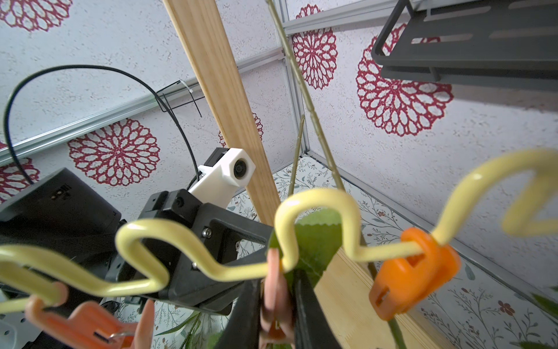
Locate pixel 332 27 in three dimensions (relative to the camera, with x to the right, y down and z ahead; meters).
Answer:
(0.138, -0.333, 0.484)

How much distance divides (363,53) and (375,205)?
0.357 m

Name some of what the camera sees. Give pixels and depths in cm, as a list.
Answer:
- pink clothespin (276, 290): 8.1 cm

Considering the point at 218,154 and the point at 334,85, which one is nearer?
the point at 218,154

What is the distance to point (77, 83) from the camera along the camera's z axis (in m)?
0.477

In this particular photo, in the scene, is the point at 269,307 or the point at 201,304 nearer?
the point at 269,307

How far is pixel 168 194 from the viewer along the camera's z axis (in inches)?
6.03

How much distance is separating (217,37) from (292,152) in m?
0.669

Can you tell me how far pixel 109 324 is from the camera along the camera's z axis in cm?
12.1

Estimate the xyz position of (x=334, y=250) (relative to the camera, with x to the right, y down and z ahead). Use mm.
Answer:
(29, 37, 99)

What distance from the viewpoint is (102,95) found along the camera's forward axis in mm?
507

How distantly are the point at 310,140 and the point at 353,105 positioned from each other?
296mm

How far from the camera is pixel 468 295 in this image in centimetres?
34.2

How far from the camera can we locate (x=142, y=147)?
59.6 cm

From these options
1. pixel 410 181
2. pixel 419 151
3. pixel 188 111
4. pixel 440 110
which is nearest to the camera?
pixel 440 110

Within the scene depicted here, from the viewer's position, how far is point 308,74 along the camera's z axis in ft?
2.120

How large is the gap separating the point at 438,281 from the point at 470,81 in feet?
0.835

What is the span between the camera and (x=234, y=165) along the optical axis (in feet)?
0.676
